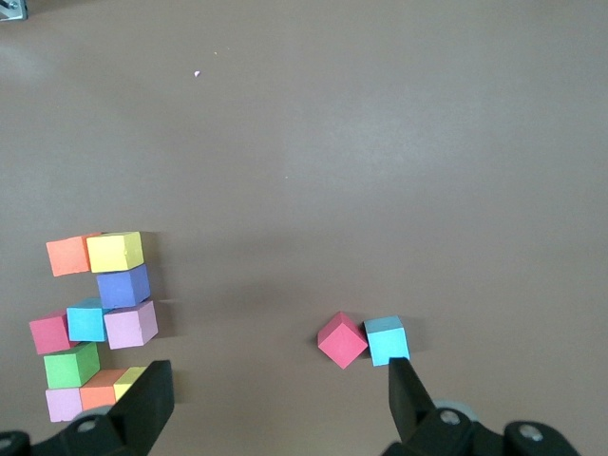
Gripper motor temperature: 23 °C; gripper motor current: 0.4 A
Question: In this picture, how far from the camera is the red block at (342, 340)? A rough figure will do.
Answer: About 604 mm.

Question: Under 1000 mm from the camera, the spot at pixel (102, 30)? (yes/no)
Answer: Yes.

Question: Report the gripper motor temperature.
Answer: The gripper motor temperature is 23 °C.

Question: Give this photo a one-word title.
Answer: Cubes

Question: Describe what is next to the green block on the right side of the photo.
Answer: The green block is on the left.

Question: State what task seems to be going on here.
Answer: The robot seems to be gathering or arranging coloured blocks.

Question: Is the table at (380, 170) less than 400 mm from the camera? (yes/no)
Answer: No.

Question: Estimate the distance between the camera and the spot at pixel (100, 113). A rough figure will do.
Answer: About 633 mm.

